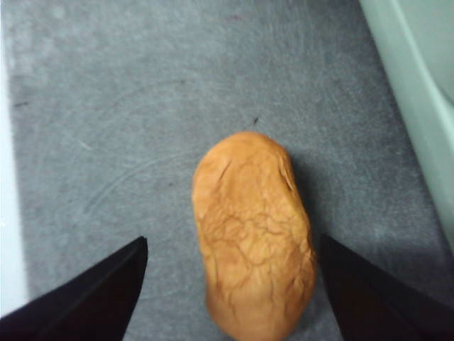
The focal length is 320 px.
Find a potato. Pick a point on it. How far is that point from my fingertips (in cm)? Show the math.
Where the fingertips would meet: pixel (235, 246), depth ≈ 12.3 cm
Potato: pixel (252, 234), depth ≈ 12.6 cm
Forward = object depth - fingertip depth = 12.6 - 12.3 = 0.3 cm
Right of the fingertips ≈ 0.7 cm
Down from the fingertips ≈ -0.4 cm
Straight-line distance = √(forward² + right² + down²) = √(0.3² + 0.7² + (-0.4)²) = 0.9 cm
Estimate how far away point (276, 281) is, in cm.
12.2
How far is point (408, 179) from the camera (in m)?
0.170
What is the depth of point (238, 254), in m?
0.124
